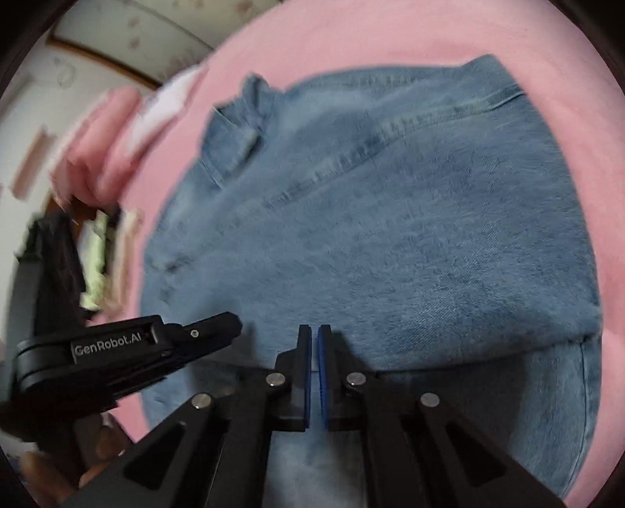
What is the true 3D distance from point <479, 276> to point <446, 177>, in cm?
Approximately 5.9 cm
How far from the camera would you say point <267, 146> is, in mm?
Approximately 216 mm
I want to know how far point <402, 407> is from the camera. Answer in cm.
Approximately 6.4 cm
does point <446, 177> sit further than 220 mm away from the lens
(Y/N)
N
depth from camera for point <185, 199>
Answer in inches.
Approximately 12.0 in
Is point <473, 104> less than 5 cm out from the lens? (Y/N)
N
